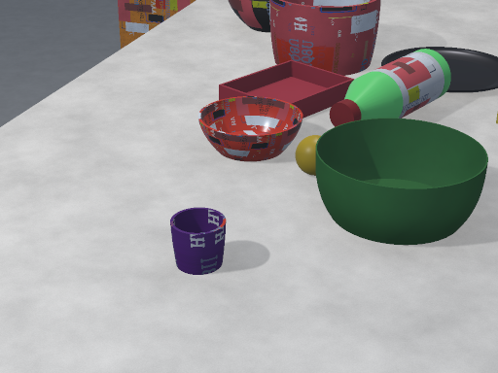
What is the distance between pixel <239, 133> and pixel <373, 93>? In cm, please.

14 cm

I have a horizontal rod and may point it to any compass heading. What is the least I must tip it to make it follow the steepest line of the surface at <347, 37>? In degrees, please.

87 deg

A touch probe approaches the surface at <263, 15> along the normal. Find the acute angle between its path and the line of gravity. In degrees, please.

63 deg

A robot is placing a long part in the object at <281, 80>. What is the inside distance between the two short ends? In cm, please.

12 cm

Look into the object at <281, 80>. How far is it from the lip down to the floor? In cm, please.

2 cm

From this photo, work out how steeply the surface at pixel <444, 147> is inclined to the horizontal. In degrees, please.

85 deg

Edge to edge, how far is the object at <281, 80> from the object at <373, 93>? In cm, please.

4 cm

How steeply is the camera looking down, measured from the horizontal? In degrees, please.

27 deg

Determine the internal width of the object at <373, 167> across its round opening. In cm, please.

14 cm

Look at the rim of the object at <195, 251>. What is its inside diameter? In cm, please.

4 cm

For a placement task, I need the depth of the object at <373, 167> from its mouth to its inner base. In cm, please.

6 cm

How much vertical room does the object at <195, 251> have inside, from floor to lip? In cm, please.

3 cm

